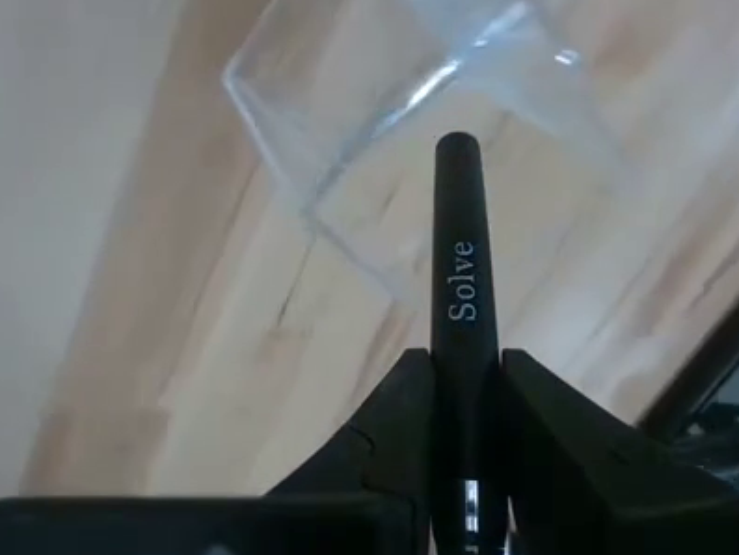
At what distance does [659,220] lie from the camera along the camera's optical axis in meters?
0.277

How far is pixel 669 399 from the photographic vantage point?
0.385 metres

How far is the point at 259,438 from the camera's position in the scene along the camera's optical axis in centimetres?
25.4

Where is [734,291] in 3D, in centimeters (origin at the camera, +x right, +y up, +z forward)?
(21.6, -0.8, 34.4)

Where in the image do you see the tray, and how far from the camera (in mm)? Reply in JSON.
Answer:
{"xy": [425, 81], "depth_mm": 188}

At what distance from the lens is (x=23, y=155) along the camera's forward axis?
158 millimetres

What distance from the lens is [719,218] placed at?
0.295 m

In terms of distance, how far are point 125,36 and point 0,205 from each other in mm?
56

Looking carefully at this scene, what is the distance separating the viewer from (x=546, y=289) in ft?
0.896

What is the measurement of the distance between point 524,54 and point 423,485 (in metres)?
0.167

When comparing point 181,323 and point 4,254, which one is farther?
point 181,323

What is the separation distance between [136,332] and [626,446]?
0.169 meters

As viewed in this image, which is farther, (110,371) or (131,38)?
(110,371)

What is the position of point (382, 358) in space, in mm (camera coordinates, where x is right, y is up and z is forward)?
(6, -34, 256)

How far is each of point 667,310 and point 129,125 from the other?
0.941 feet

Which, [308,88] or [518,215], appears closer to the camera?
[308,88]

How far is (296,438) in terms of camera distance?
0.865 ft

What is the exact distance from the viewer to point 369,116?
188mm

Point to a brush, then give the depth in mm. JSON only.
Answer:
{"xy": [455, 293], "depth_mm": 104}
